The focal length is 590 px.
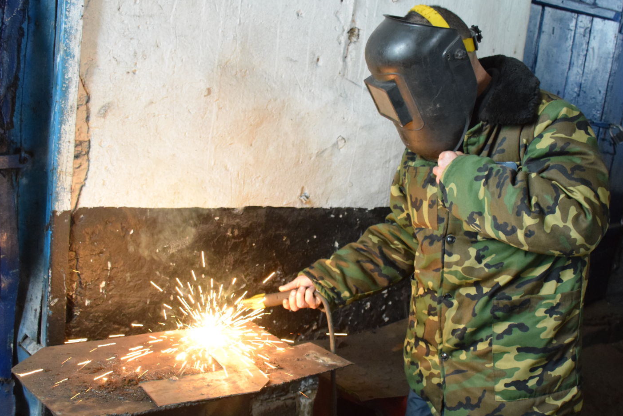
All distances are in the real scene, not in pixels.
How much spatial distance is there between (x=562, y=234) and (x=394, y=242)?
825 millimetres

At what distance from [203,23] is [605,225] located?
174 cm

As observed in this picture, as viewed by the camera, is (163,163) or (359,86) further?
(359,86)

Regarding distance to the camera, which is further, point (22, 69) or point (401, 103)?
point (22, 69)

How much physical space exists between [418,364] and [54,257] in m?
1.45

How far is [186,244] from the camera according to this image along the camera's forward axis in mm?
2629

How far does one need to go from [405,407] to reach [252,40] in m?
1.78

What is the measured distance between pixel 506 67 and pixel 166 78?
1330mm

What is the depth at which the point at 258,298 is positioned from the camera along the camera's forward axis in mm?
2129

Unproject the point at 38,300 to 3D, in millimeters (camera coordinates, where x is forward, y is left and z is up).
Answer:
(2429, 1100, -375)

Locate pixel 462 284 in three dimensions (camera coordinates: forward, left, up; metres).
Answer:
(1.98, -0.52, -0.26)

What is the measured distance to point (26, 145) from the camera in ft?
7.83

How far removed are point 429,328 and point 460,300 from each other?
18 centimetres

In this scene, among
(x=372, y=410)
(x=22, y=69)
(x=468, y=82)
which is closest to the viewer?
(x=468, y=82)

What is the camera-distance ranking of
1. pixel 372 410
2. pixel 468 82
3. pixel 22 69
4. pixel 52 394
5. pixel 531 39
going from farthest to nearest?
pixel 531 39, pixel 372 410, pixel 22 69, pixel 468 82, pixel 52 394

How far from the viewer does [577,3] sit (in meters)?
4.34

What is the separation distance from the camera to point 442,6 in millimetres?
3320

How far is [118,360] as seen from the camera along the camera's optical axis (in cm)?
185

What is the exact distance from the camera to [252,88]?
8.81 feet

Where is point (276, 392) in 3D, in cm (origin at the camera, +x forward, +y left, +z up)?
(298, 18, -94)

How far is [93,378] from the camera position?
168cm

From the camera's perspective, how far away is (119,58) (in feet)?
7.57
